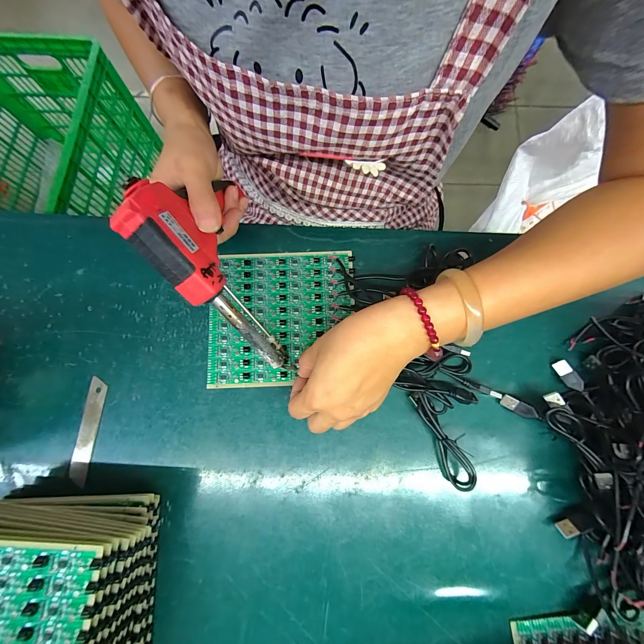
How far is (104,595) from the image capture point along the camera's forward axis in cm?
19.0

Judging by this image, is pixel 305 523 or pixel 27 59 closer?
pixel 305 523

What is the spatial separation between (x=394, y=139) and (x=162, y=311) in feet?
0.897

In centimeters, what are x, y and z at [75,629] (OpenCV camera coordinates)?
(-15.9, 19.9, 17.9)

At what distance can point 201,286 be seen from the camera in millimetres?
207

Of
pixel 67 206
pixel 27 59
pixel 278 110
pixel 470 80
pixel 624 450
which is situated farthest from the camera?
pixel 27 59

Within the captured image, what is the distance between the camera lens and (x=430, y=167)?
25.4 cm

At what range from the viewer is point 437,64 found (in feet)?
0.565

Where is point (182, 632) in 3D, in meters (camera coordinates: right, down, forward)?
(-0.123, 0.273, 0.244)

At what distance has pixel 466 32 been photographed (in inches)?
6.22

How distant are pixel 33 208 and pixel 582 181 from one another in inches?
63.42

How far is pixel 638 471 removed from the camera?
8.74 inches

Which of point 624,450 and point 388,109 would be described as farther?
point 624,450

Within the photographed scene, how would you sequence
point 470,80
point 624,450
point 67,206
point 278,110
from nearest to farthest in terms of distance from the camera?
point 470,80 → point 278,110 → point 624,450 → point 67,206

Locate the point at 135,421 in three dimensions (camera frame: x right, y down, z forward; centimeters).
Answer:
(-18.5, 9.9, 27.6)

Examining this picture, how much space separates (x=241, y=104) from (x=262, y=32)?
4.4 centimetres

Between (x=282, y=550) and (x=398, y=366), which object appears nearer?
(x=398, y=366)

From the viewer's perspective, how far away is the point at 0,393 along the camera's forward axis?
27.6cm

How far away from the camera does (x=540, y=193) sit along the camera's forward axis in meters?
0.459

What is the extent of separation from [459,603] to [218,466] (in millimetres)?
252

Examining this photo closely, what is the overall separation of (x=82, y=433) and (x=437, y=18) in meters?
0.426

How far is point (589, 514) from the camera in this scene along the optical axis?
253mm

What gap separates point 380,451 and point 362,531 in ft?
0.238
